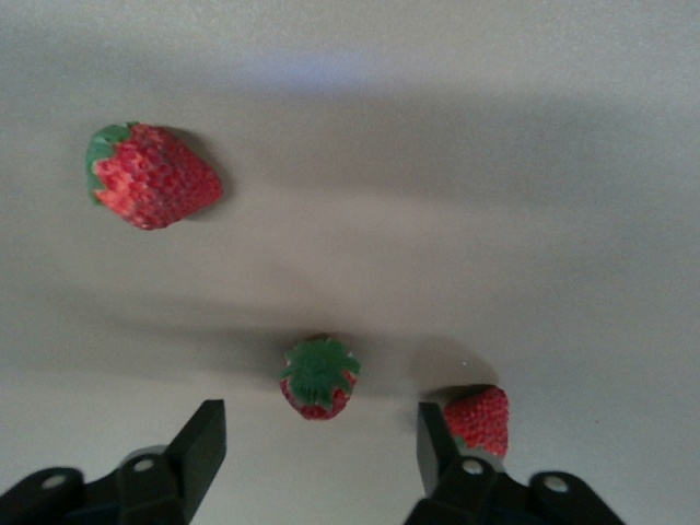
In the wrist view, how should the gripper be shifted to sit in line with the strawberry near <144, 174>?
50 mm to the left, 90 mm up
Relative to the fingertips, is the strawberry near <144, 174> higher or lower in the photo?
higher
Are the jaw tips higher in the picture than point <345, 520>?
yes
